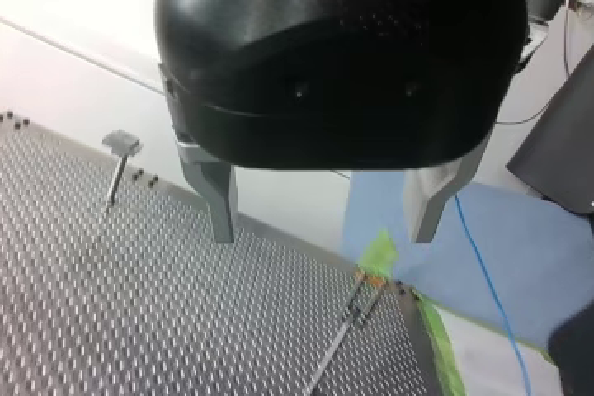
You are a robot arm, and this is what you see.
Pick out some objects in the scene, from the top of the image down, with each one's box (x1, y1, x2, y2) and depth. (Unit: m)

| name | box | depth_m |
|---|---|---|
| metal sliding latch | [102, 130, 142, 210] | 0.693 |
| green tape | [358, 229, 399, 279] | 0.992 |
| green tape | [419, 295, 467, 396] | 0.764 |

